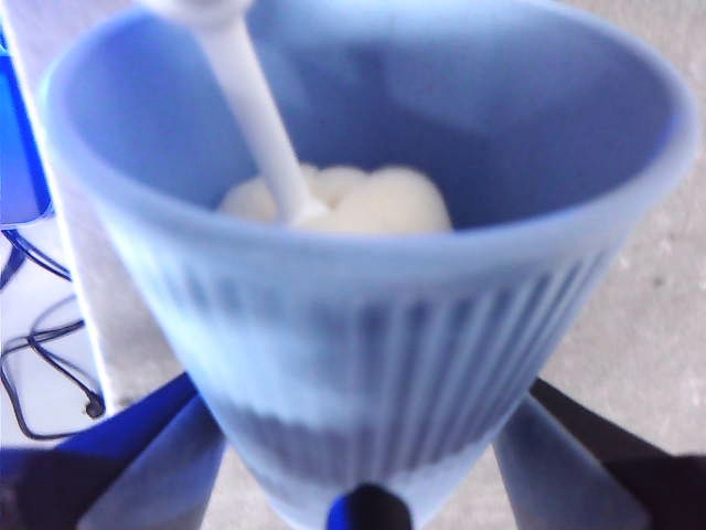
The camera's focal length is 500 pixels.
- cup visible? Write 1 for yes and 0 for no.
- 1
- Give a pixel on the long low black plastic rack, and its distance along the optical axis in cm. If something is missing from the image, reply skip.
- skip
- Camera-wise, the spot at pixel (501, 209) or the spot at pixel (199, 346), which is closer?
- The spot at pixel (199, 346).
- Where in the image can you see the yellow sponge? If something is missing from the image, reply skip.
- skip
